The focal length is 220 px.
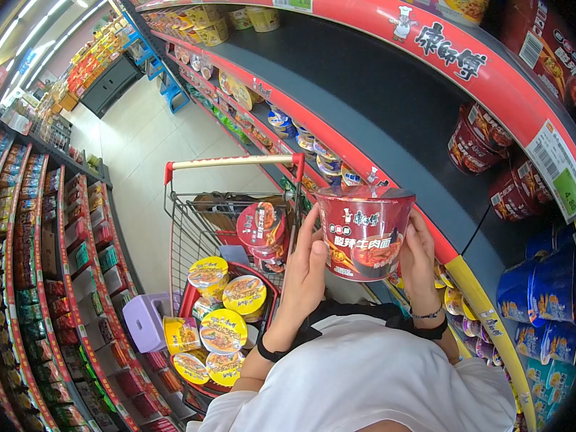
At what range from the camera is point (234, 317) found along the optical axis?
21.79 inches

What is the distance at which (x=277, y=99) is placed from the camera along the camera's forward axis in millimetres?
497

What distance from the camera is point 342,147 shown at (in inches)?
16.64

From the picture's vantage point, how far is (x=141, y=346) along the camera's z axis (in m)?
0.897

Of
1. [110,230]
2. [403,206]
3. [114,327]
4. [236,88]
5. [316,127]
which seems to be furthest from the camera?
[110,230]

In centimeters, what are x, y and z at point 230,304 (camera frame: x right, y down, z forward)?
(-16.6, 25.8, 59.2)

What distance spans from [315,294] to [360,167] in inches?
10.38

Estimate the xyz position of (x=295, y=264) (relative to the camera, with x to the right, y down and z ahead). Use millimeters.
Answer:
(10, 63, 283)

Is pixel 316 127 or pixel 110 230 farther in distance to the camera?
pixel 110 230

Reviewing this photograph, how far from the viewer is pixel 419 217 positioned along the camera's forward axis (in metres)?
0.290

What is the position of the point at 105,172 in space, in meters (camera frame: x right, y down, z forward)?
(-1.860, -0.450, 1.666)

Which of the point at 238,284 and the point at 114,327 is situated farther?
the point at 114,327

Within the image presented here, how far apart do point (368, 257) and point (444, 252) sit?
209 mm

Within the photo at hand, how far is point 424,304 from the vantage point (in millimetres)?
275

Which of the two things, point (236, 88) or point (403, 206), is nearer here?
point (403, 206)

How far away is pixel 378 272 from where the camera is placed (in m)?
0.272

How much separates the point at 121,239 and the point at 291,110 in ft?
6.474

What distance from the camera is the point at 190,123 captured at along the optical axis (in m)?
1.765

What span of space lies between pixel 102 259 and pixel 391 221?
199.4 centimetres

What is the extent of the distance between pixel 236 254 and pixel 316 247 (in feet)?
2.349

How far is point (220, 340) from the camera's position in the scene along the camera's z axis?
19.94 inches

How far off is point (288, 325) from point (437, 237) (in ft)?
0.955

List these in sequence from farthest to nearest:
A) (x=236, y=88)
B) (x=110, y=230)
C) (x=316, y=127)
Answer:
(x=110, y=230), (x=236, y=88), (x=316, y=127)
